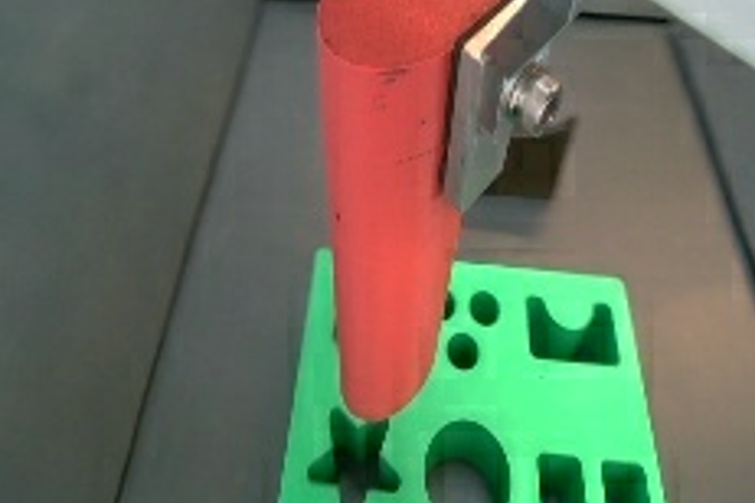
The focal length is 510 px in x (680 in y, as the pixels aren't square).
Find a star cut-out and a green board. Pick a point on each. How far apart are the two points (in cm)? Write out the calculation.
Star cut-out: at (354, 465), depth ~ 35.6 cm
Green board: at (534, 387), depth ~ 33.5 cm
Gap across the image ~ 12.8 cm
Depth gap = 35.6 - 33.5 = 2.1 cm
Distance = sqrt(gap across the image**2 + depth gap**2) = sqrt(12.8**2 + 2.1**2) = 13.0 cm
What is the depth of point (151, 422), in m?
0.372
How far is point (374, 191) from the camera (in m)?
0.139
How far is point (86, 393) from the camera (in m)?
0.345
